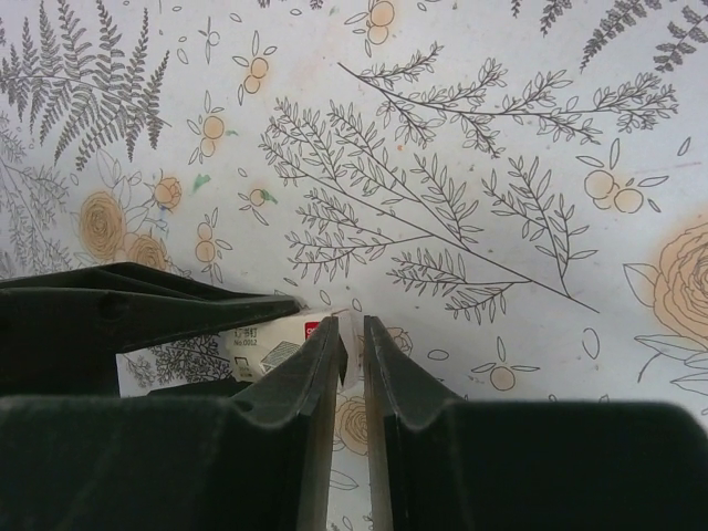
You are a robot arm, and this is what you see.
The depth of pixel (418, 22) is 16.5 centimeters.
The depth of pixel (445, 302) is 17.0 centimeters.
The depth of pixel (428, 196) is 16.9 centimeters.
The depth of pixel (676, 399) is 14.1 centimeters.
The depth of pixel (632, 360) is 14.5 centimeters.
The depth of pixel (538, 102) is 15.0 centimeters.
